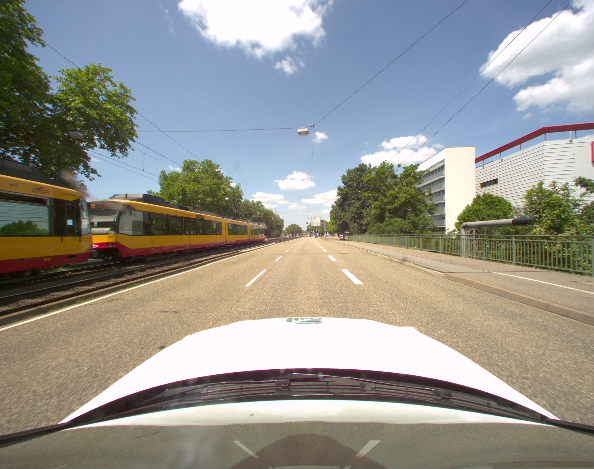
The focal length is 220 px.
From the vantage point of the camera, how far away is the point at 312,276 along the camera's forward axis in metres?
7.93

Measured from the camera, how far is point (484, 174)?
68871mm

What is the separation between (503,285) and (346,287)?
391cm

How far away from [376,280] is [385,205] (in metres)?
31.6

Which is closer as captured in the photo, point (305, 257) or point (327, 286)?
point (327, 286)

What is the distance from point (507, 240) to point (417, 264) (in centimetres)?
360

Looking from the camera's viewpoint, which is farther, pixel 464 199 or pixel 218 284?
pixel 464 199

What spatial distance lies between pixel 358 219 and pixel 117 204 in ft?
127

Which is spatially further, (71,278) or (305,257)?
(305,257)

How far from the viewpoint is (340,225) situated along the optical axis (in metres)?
52.0

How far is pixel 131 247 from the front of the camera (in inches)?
472

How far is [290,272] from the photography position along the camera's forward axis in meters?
8.80

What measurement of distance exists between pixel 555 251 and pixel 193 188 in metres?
44.7

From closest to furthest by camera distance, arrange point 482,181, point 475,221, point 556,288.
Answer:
1. point 556,288
2. point 475,221
3. point 482,181

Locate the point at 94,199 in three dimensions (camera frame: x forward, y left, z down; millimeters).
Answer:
(9442, 8768, -1410)

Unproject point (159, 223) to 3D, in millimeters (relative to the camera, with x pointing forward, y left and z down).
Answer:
(13352, 8508, -582)

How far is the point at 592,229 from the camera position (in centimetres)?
739

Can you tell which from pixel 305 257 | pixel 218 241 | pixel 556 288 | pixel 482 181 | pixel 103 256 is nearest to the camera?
pixel 556 288

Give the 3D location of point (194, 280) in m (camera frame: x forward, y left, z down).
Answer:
(7.41, 3.56, 1.56)

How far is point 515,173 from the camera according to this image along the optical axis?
58.4 m

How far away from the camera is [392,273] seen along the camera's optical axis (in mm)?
8433

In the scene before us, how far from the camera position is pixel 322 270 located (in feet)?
30.3

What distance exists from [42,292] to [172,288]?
3882mm
